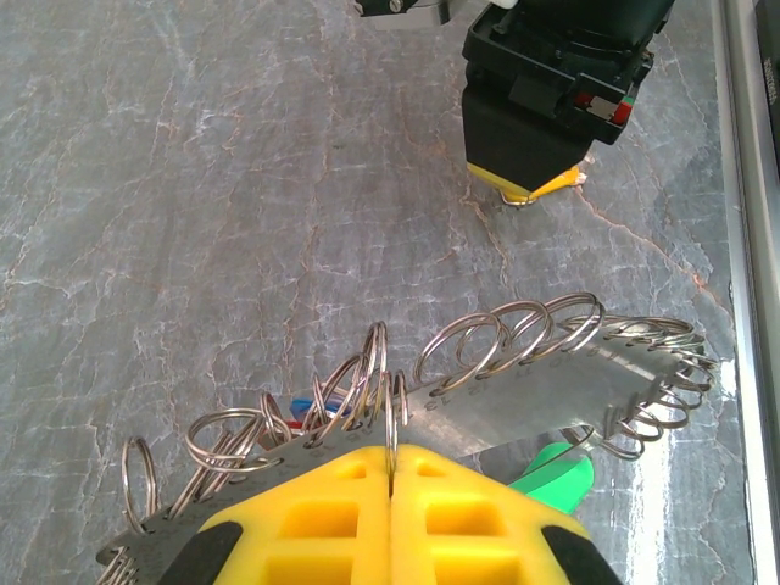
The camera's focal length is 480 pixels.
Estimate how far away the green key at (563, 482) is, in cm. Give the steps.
Real size ≈ 2.3 cm
Endpoints: (534, 459), (583, 498)
Size in pixels = √((583 − 534)² + (498 − 459)²) = 63 px
Distance = focal length × real size / size in pixels = 480 × 2.3 / 63 = 17.5 cm
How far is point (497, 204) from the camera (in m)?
0.277
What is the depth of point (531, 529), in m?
0.062
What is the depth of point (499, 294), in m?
0.247
